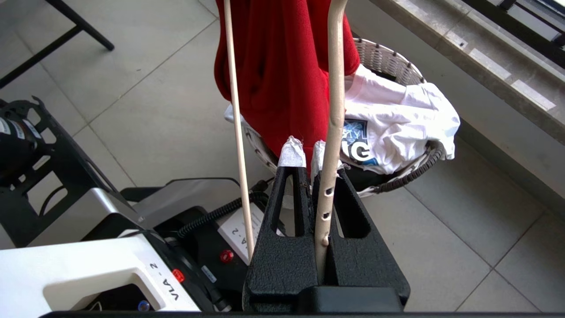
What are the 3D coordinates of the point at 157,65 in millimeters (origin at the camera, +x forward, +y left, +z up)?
(1041, 456, 334)

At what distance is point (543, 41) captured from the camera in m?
0.584

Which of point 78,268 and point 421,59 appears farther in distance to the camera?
point 421,59

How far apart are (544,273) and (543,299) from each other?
0.066 metres

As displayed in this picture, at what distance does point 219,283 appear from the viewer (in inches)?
23.38

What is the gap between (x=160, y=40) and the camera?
3.513 feet

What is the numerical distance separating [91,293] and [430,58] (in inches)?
32.72

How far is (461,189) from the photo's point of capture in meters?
0.830

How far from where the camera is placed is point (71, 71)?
106.7 centimetres

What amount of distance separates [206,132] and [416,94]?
0.653 meters

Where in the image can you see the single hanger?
(334, 111)

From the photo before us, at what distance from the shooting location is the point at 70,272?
0.264 m

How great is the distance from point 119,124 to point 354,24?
0.842 m

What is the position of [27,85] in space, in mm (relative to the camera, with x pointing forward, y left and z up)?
(1070, 955, 267)

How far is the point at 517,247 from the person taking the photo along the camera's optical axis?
0.777 metres

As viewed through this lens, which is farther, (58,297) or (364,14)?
(364,14)

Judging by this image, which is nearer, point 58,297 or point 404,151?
point 58,297

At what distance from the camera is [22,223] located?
0.437m
